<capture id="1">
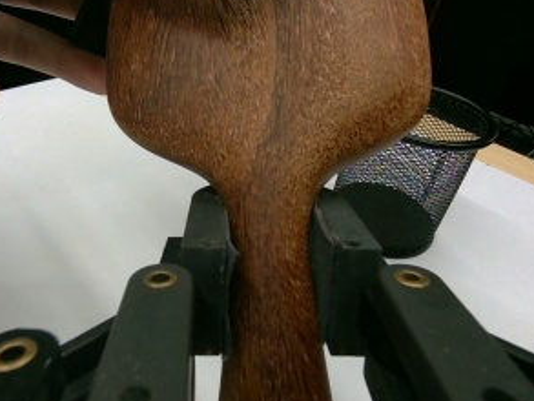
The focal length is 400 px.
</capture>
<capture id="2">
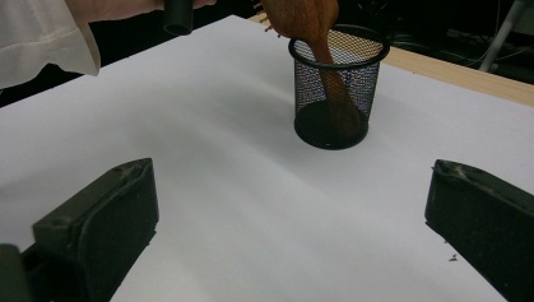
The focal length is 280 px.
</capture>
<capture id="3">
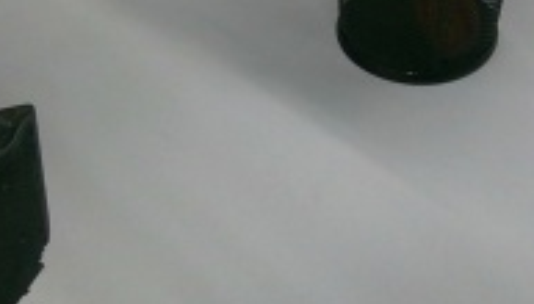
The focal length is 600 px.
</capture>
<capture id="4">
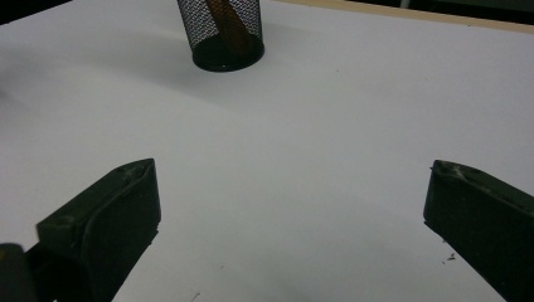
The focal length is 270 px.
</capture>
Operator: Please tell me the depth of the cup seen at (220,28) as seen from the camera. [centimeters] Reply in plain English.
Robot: Relative to the camera, the cup seen at (220,28) sits at a depth of 25.7 centimetres.
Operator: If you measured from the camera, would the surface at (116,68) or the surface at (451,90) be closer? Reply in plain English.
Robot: In the depth comparison of the surface at (116,68) and the surface at (451,90), the closer one is the surface at (451,90).
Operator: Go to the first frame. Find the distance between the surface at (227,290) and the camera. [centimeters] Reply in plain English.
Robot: The camera sees the surface at (227,290) at a depth of 7.6 centimetres.
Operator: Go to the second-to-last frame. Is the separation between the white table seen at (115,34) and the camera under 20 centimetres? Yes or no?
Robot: no
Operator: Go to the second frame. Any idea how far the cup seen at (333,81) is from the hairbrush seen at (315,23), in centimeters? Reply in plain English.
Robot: The distance of the cup seen at (333,81) from the hairbrush seen at (315,23) is about 6.0 centimetres.
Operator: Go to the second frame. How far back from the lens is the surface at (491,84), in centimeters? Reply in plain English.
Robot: The range from the camera to the surface at (491,84) is 38.1 centimetres.
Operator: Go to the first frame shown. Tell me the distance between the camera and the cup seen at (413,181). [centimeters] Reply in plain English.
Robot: Along the camera's viewing axis, the cup seen at (413,181) is 24.9 centimetres out.
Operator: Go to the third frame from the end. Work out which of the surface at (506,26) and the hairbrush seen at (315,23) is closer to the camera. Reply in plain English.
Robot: Comparing how far the surface at (506,26) and the hairbrush seen at (315,23) are from the camera, the nearer is the hairbrush seen at (315,23).
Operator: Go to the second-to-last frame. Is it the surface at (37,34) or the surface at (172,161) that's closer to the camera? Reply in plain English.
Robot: Comparing the surface at (37,34) with the surface at (172,161), the nearer to the camera is the surface at (172,161).
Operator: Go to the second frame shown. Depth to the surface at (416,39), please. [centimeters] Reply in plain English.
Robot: The depth of the surface at (416,39) is 164.8 centimetres.
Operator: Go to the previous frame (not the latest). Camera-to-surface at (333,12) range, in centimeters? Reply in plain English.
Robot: In camera coordinates, the surface at (333,12) has a depth of 32.9 centimetres.
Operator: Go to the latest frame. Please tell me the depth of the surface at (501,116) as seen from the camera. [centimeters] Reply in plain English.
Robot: The depth of the surface at (501,116) is 21.3 centimetres.
